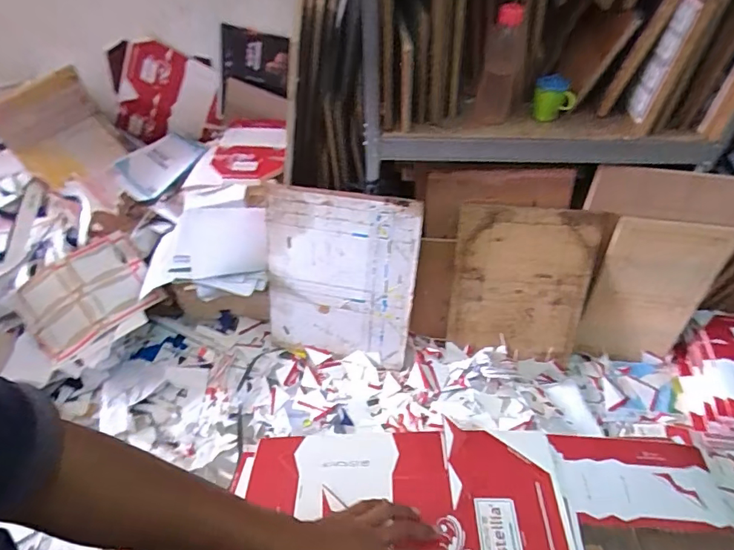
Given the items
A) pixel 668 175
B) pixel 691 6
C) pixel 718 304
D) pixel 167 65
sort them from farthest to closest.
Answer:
pixel 167 65, pixel 718 304, pixel 668 175, pixel 691 6

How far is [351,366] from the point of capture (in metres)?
1.614

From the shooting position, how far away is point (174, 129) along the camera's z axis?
2092 mm

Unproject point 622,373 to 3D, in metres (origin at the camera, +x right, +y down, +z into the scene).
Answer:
(0.873, 0.338, 1.616)

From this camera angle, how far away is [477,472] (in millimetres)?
601

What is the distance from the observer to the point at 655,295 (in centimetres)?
147.3

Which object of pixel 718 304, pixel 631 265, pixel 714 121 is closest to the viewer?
pixel 714 121

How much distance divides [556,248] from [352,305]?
653 millimetres

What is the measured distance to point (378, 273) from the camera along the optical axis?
58.59 inches

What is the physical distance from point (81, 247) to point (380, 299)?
1.120 m

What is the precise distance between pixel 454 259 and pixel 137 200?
1254mm

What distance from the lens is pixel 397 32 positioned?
1095 millimetres

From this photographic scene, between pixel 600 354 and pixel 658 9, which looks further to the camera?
pixel 600 354

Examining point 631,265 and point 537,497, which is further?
point 631,265

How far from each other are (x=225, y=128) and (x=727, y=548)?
203.9cm

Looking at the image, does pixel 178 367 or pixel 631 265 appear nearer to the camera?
pixel 631 265

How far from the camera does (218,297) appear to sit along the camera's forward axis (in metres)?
1.606

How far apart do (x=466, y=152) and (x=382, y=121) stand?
0.257 m

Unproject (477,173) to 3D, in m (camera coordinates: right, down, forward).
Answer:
(0.309, -0.284, 1.334)

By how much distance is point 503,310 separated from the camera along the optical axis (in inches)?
60.40

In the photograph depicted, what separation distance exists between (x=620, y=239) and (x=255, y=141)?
1.414 meters

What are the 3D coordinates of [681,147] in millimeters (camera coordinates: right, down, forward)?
(805, -327, 1223)

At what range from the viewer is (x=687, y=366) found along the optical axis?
1.625 meters
